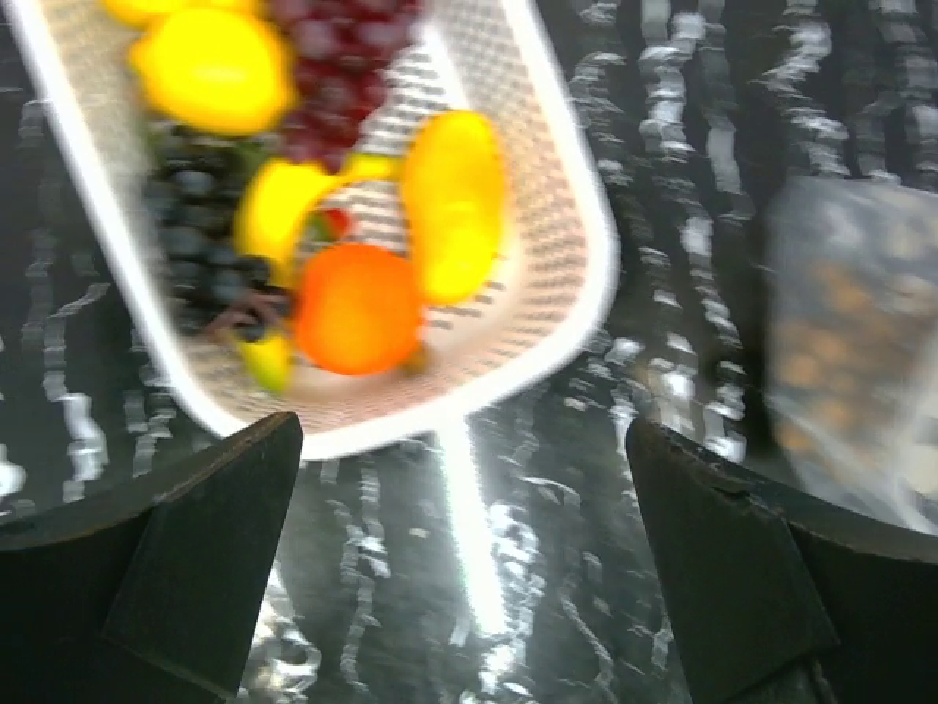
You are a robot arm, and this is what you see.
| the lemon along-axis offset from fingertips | 22.8 centimeters |
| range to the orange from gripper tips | 16.3 centimeters |
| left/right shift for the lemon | 13.7 centimeters left |
